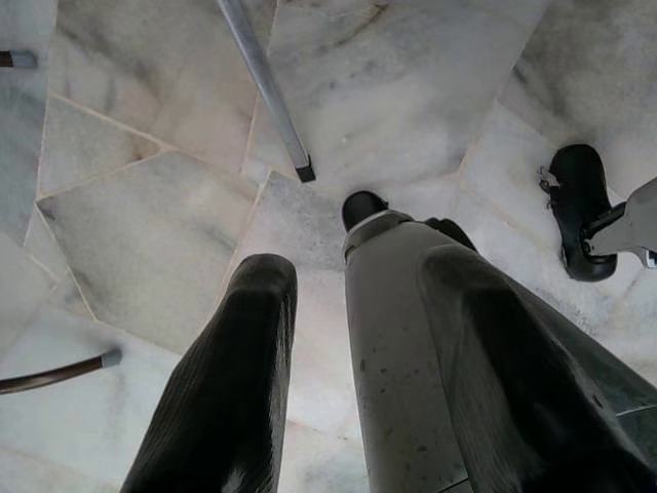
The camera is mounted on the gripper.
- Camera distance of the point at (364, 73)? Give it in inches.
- 23 inches
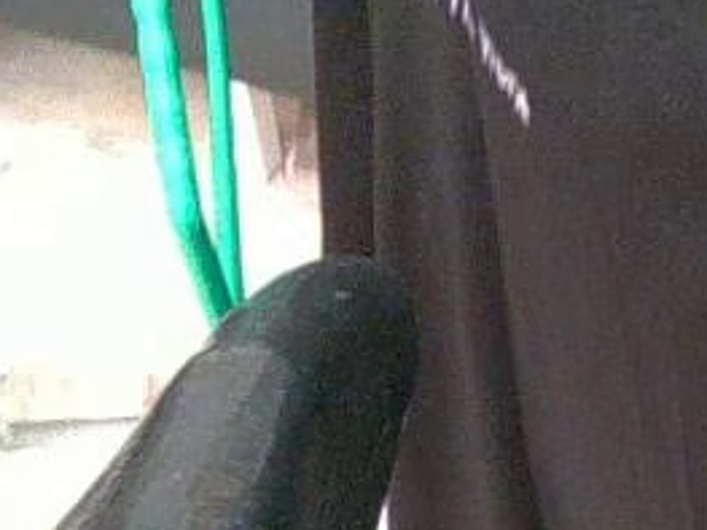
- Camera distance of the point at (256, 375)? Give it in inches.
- 3 inches
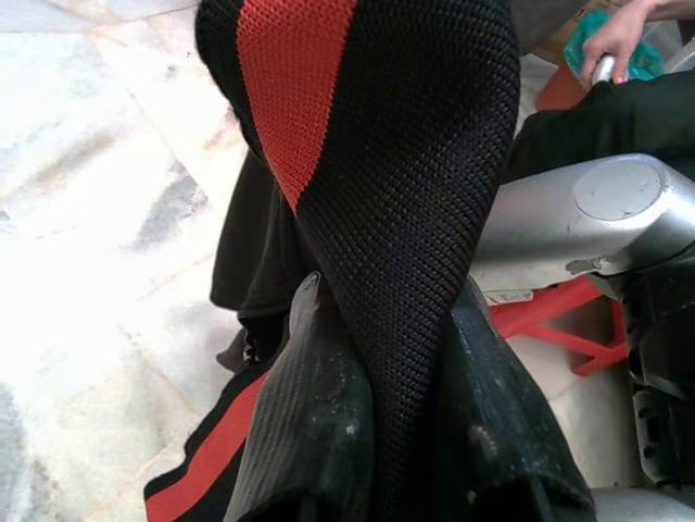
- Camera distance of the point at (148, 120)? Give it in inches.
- 39 inches
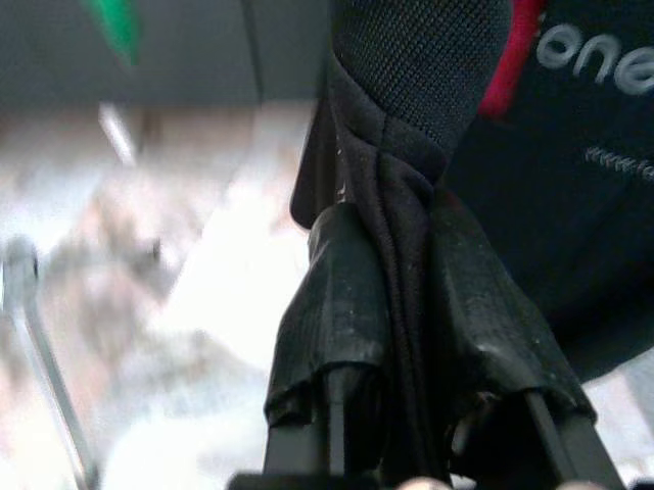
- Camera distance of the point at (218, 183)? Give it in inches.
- 40 inches
